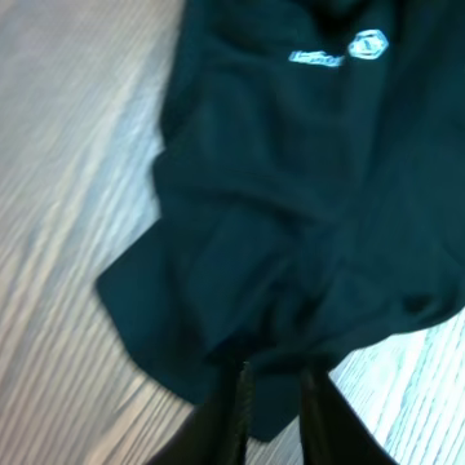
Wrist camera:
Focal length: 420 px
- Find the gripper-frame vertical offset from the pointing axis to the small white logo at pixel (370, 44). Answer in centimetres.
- 6.2 centimetres up
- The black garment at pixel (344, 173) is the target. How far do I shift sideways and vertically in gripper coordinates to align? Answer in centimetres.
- 5.0 centimetres right / 2.6 centimetres down
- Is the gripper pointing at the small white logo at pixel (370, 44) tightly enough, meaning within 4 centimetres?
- nope
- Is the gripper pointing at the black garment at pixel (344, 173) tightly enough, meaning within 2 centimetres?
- nope
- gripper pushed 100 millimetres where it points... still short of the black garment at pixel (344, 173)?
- yep
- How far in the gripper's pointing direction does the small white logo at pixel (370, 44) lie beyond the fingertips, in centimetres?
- 27.9 centimetres
